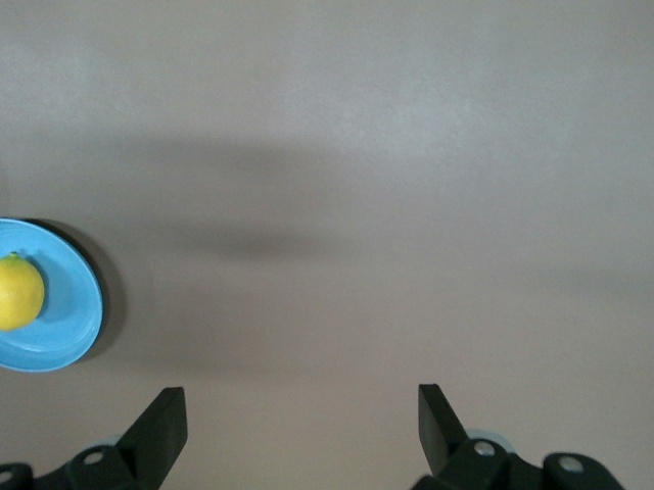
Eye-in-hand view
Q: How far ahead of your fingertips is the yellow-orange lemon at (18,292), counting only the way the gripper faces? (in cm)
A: about 28cm
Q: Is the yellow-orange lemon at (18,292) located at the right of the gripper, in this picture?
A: no
